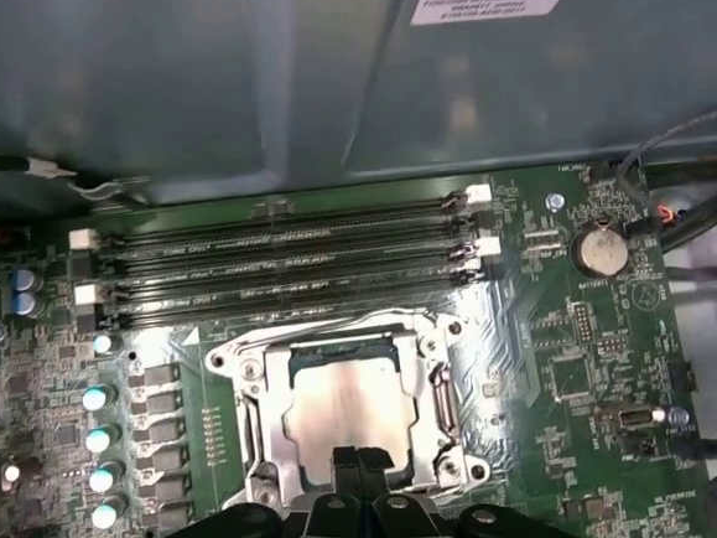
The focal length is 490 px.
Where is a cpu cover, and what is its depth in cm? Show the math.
Pixel: (274, 409)
Edge pixels: (238, 426), (453, 396)
Apparent size = sqrt((453 - 238)^2 + (426 - 396)^2) = 217 px
Real size: about 8.2 cm
Distance = focal length * real size / apparent size = 490 * 8.2 / 217 = 18.5 cm
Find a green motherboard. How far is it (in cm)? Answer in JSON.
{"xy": [569, 382], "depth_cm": 19.8}
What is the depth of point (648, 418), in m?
0.185
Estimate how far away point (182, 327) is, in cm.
18.9
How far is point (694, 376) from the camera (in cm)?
19.7
